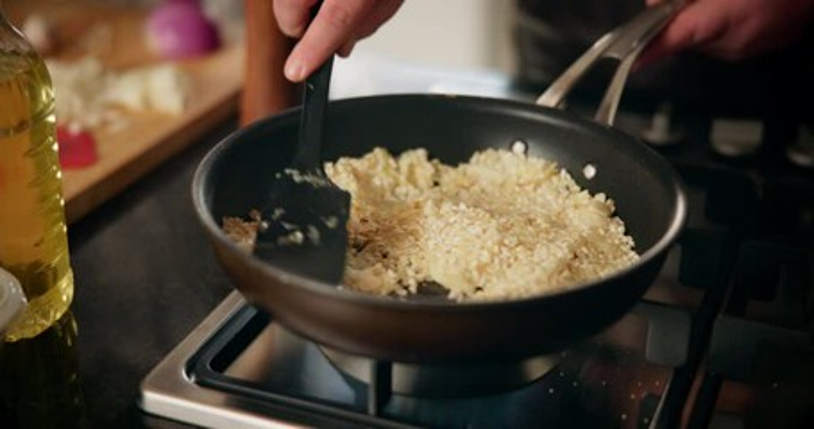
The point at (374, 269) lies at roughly 990mm from the camera.
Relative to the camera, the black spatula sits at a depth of 1000mm.
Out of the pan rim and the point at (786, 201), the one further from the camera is the point at (786, 201).
